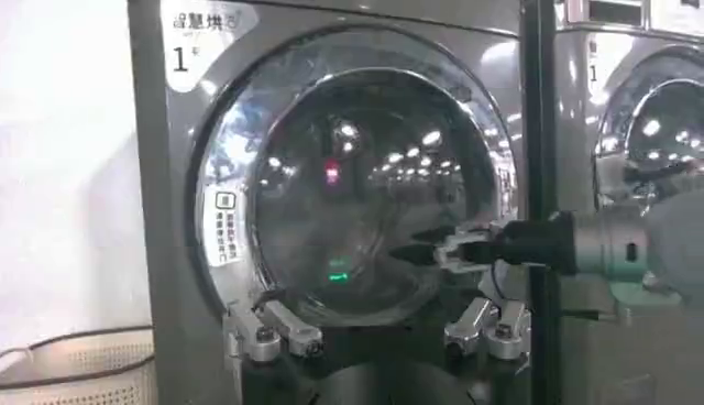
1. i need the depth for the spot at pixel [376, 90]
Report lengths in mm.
583mm.
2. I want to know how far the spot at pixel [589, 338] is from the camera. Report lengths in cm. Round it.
70cm.
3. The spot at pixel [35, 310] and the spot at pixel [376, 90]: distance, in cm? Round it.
124cm.
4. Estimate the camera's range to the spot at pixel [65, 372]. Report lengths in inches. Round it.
38in.
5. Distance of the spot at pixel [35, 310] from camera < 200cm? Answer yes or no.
Yes.
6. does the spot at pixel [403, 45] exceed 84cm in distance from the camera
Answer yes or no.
No.
